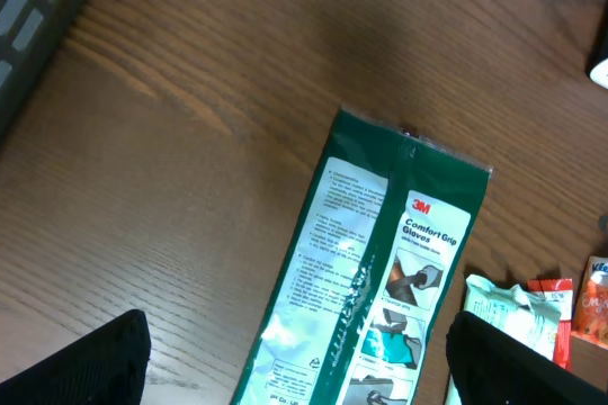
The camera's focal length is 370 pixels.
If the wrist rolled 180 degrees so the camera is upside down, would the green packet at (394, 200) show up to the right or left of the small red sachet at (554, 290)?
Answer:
right
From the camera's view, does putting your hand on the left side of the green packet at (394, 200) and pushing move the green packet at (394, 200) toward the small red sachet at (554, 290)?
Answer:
yes
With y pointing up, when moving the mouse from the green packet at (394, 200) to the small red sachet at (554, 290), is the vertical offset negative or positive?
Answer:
negative
